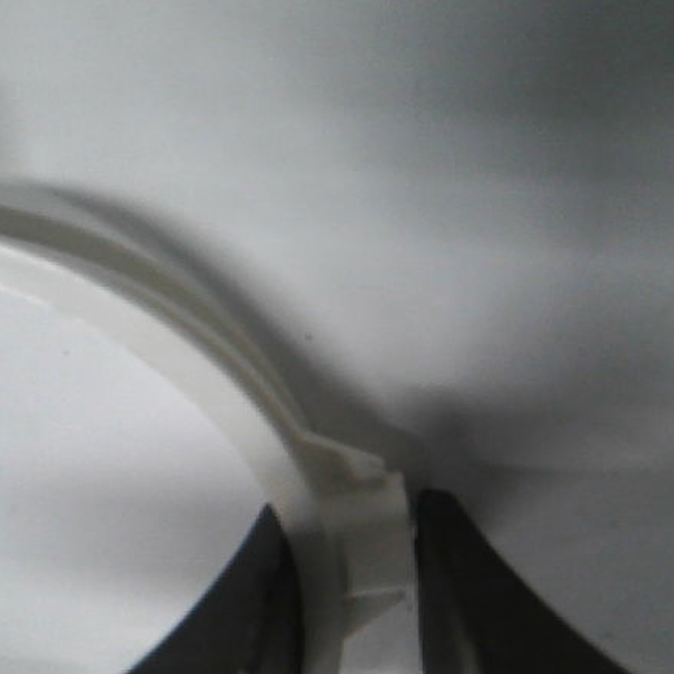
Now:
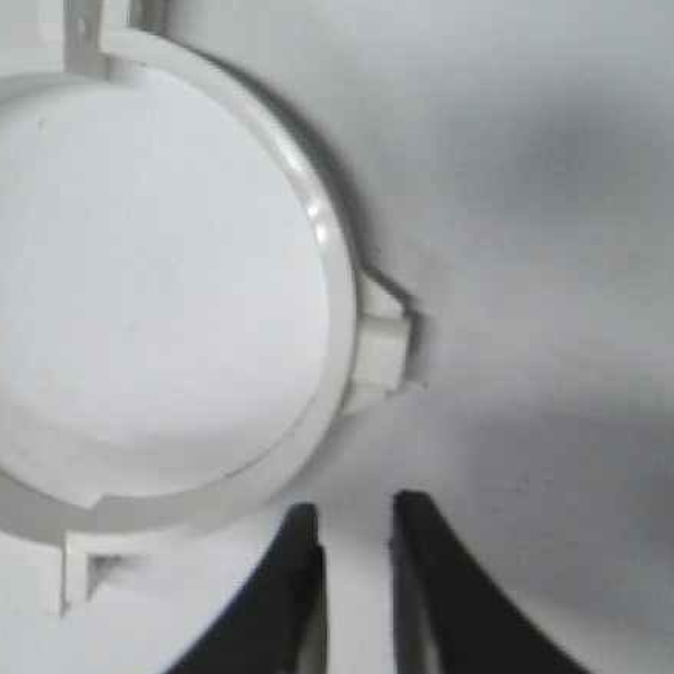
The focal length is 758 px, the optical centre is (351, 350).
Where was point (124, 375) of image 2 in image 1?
[25, 571]
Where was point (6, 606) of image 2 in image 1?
out of view
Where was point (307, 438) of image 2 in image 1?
hidden
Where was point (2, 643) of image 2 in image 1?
out of view
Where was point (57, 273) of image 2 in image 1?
out of view
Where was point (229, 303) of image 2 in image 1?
[132, 451]
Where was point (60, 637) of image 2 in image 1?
out of view
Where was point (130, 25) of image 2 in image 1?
out of view
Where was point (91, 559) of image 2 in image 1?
out of view
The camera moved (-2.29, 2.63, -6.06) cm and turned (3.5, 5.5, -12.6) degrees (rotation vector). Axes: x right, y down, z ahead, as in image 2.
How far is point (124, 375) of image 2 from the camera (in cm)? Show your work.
Match in image 1: (25, 571)
Lens distortion: small
Without the rotation = (25, 571) rotated by (-3.5, -5.5, 12.6) degrees = (-121, 544)
Parallax in x = -121 − 124 = -245 px
Pixels from centre = -121 − 351 = -472 px
Depth = (focal length × move right − pixels from centre × move ahead) / parallax = (758 × (-2.29) − (-472) × (-6.06)) / (-245) = (-1735.82 − 2860.32) / (-245) = -4596.14 / (-245) = 18.8 cm
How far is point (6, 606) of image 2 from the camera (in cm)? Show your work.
Match in image 1: out of view, so can't triangulate
Depth by eye ≈ 20.8 cm
